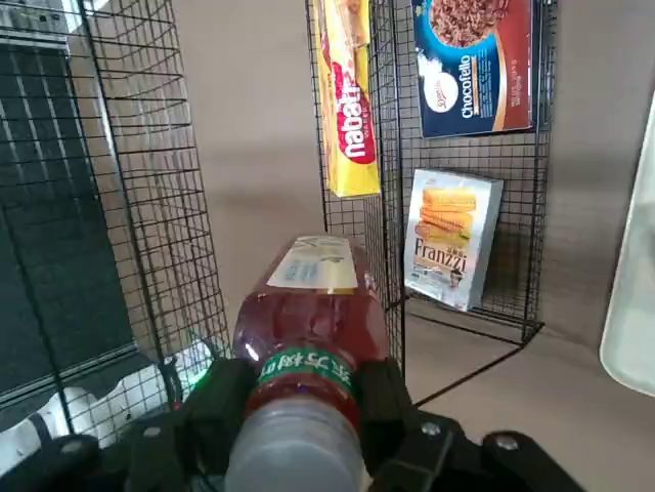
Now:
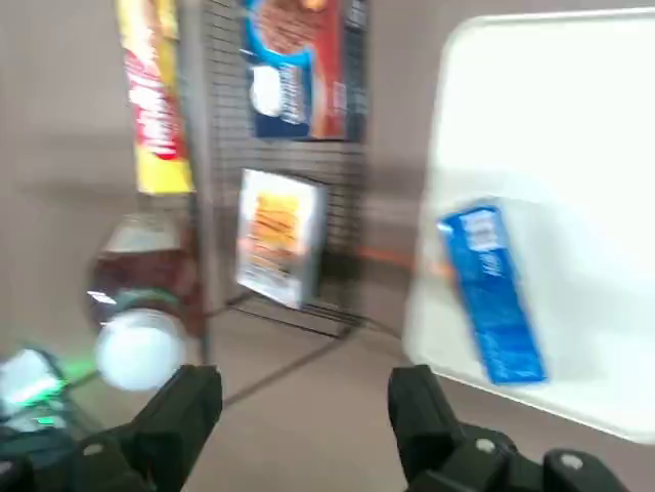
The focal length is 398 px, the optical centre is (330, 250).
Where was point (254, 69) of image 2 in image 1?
[425, 66]
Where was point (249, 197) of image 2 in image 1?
[416, 197]
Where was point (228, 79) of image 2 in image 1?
[392, 81]
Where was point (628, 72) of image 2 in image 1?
out of view
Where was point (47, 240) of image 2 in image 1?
[220, 242]
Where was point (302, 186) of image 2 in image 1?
[476, 183]
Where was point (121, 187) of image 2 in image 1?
[285, 192]
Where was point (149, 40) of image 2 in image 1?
[348, 48]
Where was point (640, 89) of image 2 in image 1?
out of view
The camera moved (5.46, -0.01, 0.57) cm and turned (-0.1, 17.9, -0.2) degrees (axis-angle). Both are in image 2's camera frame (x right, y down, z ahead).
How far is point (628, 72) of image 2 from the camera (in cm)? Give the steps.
Same point in image 1: out of view, so can't triangulate
Depth ≈ 33.1 cm
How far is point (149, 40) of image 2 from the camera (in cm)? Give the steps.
Same point in image 1: (348, 48)
Lens distortion: small
Corrected for the turn = (348, 48) rotated by (0.1, -17.9, 0.2) degrees = (222, 40)
Shift in x = 222 - 149 = 73 px
Pixels from centre = 222 - 330 = -108 px
Depth = (focal length * move right - pixels from centre * move ahead) / shift = (398 * 5.46 - (-108) * 0.57) / 73 = (2173.08 - (-61.56)) / 73 = 2234.64 / 73 = 30.6 cm
